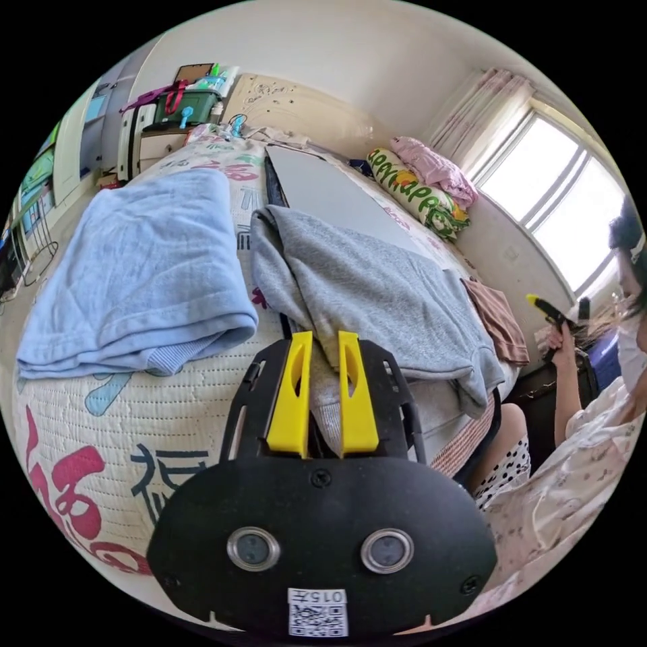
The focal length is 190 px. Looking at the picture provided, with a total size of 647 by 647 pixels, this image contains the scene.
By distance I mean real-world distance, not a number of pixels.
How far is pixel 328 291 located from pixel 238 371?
15.4 centimetres

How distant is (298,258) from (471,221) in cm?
210.3

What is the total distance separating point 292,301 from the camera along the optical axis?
0.755 feet

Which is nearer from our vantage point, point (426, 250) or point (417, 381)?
point (417, 381)

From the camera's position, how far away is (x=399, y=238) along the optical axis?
60.7 centimetres

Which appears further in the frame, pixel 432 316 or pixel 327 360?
pixel 432 316

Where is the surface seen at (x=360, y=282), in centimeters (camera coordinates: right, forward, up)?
(5.4, 29.3, 7.6)

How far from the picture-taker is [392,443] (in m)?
0.060

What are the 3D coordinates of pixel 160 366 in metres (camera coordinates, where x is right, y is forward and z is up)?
(-0.162, 0.138, -0.036)

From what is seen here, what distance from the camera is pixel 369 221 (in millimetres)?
567

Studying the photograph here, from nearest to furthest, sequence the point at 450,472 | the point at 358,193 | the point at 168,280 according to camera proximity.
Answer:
the point at 168,280 < the point at 450,472 < the point at 358,193

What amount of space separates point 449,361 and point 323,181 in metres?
0.847

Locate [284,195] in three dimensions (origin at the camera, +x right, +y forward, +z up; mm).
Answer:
(-119, 446, 376)

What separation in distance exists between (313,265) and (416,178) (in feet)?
5.694

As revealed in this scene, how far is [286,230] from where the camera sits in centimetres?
28.0

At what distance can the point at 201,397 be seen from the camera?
16.0 cm

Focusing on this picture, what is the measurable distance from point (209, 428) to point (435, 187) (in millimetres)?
1911

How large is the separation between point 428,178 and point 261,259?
1.723 meters

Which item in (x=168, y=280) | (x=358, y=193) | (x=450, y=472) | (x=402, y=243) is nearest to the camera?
(x=168, y=280)

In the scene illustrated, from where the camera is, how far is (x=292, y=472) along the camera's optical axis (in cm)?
4.7

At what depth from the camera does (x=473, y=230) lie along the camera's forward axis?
139.3cm

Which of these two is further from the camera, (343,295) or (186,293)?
(343,295)

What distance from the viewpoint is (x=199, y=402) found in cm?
15.7
